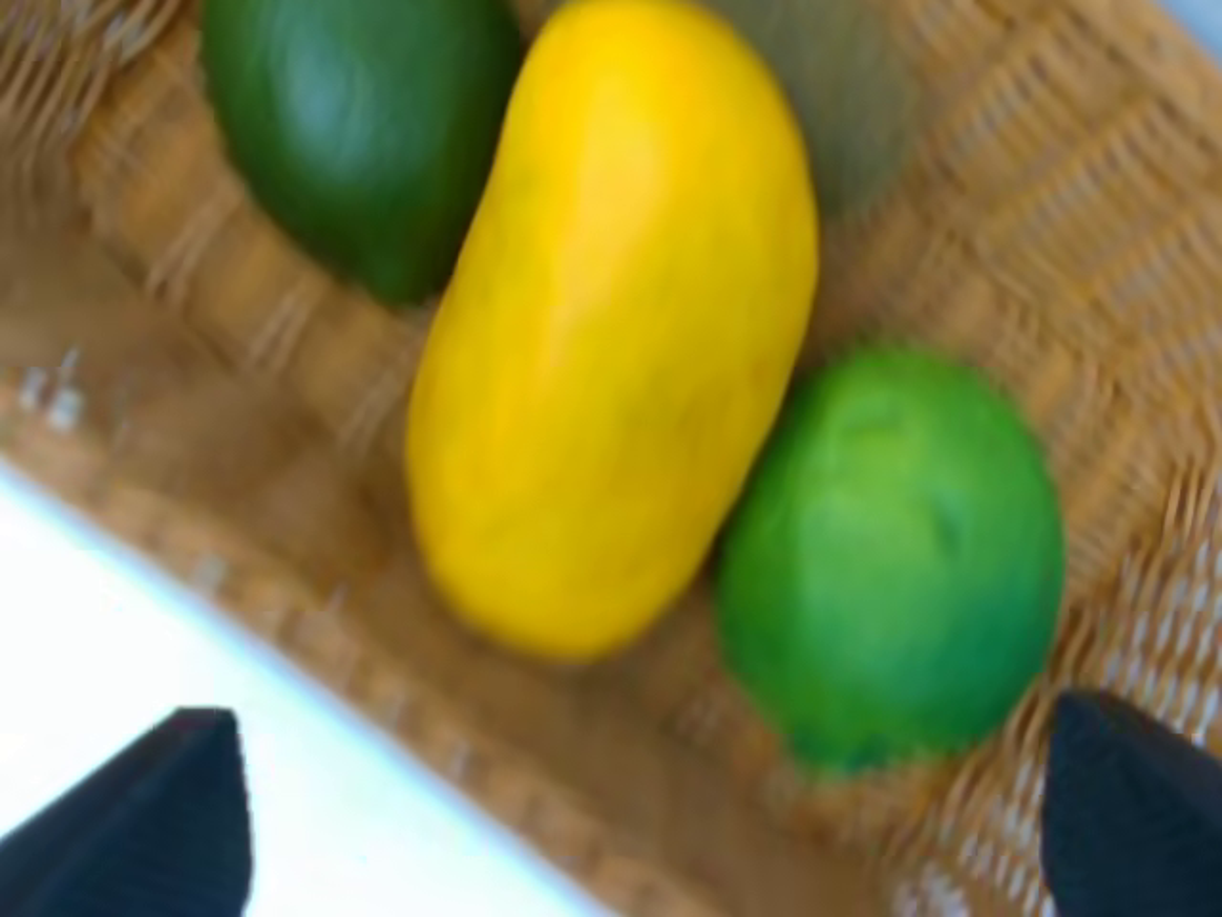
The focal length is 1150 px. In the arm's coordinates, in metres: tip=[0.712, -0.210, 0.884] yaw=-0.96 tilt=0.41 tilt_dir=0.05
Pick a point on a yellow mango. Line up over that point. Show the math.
Yellow mango: pixel (611, 325)
Going straight down, the gripper lands at: (525, 617)
Error right in the picture ~ 0.012 m
Error up in the picture ~ 0.050 m
Picture right, in the arm's axes = (cos(yaw), sin(yaw)) = (cos(-0.96), sin(-0.96)) = (0.574, -0.819)
Picture up, in the arm's axes = (-sin(yaw), cos(yaw)) = (0.819, 0.574)
Move = error right * picture right + error up * picture up = 0.012 * (0.574, -0.819) + 0.050 * (0.819, 0.574) = (0.048, 0.019) m
New position = tip + move = (0.712, -0.210) + (0.048, 0.019) = (0.760, -0.191) m
Distance to move = sqrt(0.048**2 + 0.019**2) = 0.052 m
Lined up to begin with (within 0.02 m)? 0.052 >= 0.02, so no
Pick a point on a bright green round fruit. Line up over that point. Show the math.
Bright green round fruit: pixel (896, 554)
Going straight down, the gripper lands at: (525, 617)
Error right in the picture ~ 0.065 m
Error up in the picture ~ 0.011 m
Picture right, in the arm's axes = (cos(yaw), sin(yaw)) = (cos(-0.96), sin(-0.96)) = (0.574, -0.819)
Picture up, in the arm's axes = (-sin(yaw), cos(yaw)) = (0.819, 0.574)
Move = error right * picture right + error up * picture up = 0.065 * (0.574, -0.819) + 0.011 * (0.819, 0.574) = (0.046, -0.047) m
New position = tip + move = (0.712, -0.210) + (0.046, -0.047) = (0.758, -0.257) m
Distance to move = sqrt(0.046**2 + (-0.047)**2) = 0.066 m
Lined up to begin with (within 0.02 m)? 0.066 >= 0.02, so no
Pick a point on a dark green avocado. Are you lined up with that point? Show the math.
Dark green avocado: pixel (365, 125)
Going straight down, the gripper lands at: (525, 617)
Error right in the picture ~ -0.026 m
Error up in the picture ~ 0.084 m
Picture right, in the arm's axes = (cos(yaw), sin(yaw)) = (cos(-0.96), sin(-0.96)) = (0.574, -0.819)
Picture up, in the arm's axes = (-sin(yaw), cos(yaw)) = (0.819, 0.574)
Move = error right * picture right + error up * picture up = -0.026 * (0.574, -0.819) + 0.084 * (0.819, 0.574) = (0.054, 0.070) m
New position = tip + move = (0.712, -0.210) + (0.054, 0.070) = (0.766, -0.140) m
Distance to move = sqrt(0.054**2 + 0.070**2) = 0.088 m
Lined up (within 0.02 m)? 0.088 >= 0.02, so no
